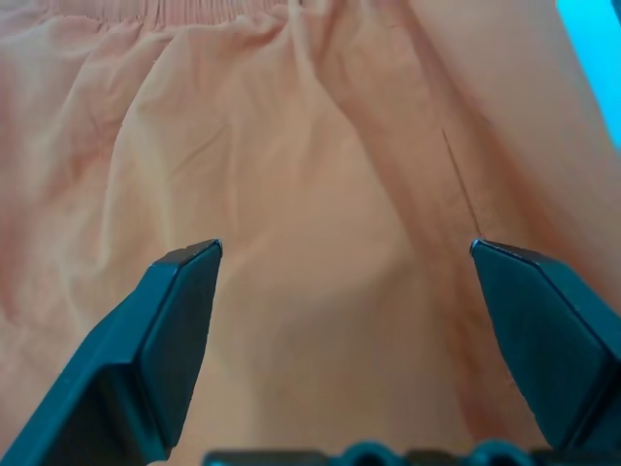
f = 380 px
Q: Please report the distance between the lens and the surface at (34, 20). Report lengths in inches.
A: ~7.9 inches
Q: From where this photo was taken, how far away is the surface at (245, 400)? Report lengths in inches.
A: ~4.6 inches
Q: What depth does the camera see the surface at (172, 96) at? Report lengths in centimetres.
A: ~16.4 centimetres
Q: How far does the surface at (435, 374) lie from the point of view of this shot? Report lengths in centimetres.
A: ~11.0 centimetres
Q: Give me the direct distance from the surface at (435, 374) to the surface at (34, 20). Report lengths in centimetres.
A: ~25.4 centimetres
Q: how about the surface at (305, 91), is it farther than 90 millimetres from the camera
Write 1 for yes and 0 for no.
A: 1
